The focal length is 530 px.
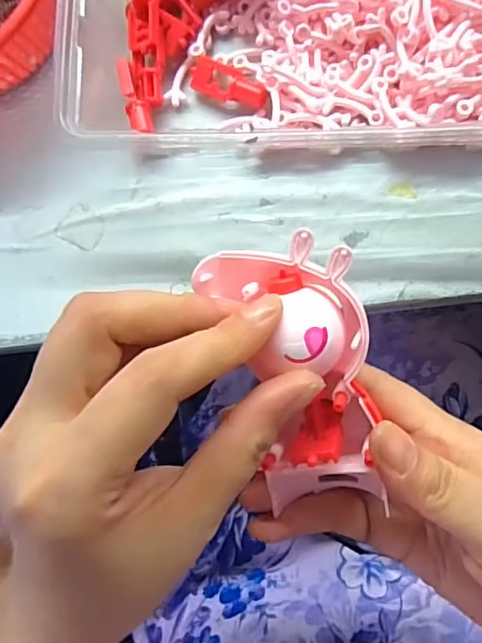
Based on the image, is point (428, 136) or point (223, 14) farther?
point (223, 14)

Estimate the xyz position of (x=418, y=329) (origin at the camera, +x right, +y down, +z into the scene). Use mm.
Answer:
(104, 4, 300)

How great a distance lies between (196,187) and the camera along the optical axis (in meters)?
0.258

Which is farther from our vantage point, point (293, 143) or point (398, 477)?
point (293, 143)

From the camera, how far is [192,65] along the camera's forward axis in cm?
25.7

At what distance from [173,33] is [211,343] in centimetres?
17.6

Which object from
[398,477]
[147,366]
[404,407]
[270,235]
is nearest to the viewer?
[147,366]

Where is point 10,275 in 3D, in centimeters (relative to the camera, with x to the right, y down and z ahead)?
(-11.2, -2.4, 27.6)

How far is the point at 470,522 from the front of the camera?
0.552 feet

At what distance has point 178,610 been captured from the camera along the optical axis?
0.408m

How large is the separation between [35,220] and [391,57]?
0.190 metres

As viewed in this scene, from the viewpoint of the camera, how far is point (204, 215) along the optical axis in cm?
25.6

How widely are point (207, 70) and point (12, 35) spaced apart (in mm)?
85

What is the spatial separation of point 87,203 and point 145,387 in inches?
5.96

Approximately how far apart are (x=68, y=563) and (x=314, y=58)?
0.728 feet

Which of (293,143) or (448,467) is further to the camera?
(293,143)

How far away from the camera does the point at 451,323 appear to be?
0.991 feet

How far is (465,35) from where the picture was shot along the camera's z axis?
0.213 metres

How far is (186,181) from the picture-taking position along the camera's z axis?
0.852 ft

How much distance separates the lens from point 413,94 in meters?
0.225

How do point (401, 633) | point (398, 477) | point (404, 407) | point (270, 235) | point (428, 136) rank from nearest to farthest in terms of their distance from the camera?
point (398, 477) < point (404, 407) < point (428, 136) < point (270, 235) < point (401, 633)

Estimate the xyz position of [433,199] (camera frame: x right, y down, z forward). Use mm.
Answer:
(89, -57, 235)

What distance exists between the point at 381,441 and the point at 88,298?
0.333 ft
